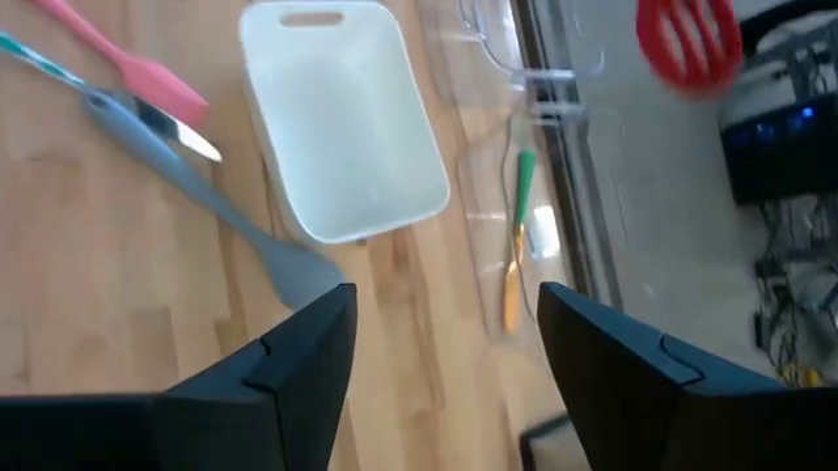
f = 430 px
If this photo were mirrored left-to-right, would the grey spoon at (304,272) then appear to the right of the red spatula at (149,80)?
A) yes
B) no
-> B)
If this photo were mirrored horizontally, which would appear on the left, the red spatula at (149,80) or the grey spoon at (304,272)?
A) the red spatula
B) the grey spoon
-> B)
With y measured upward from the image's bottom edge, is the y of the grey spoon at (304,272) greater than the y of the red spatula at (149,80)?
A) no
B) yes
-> A)
